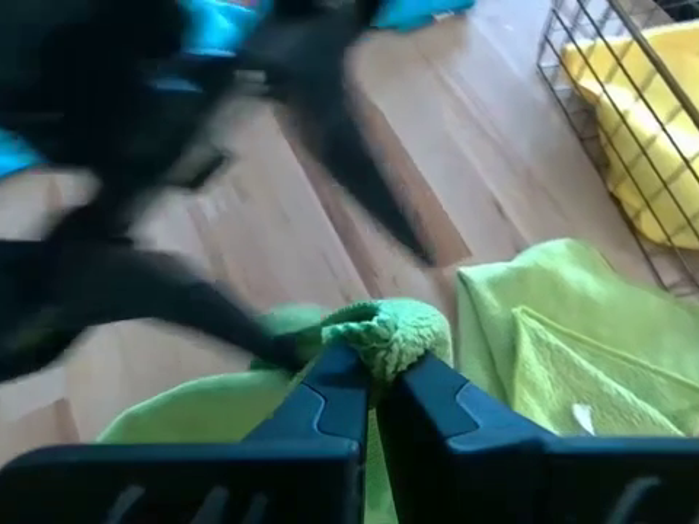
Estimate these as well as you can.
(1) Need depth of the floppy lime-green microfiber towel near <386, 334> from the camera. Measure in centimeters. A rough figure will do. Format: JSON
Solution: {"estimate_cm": 9}
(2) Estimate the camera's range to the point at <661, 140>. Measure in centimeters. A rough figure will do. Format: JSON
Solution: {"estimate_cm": 36}
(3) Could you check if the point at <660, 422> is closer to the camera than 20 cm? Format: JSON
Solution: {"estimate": false}
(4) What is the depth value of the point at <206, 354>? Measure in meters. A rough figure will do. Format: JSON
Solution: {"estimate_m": 0.33}
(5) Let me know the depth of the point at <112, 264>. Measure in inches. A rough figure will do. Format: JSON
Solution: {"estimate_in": 5}
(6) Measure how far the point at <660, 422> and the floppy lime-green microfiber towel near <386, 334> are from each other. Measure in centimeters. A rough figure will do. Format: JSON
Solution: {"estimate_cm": 31}
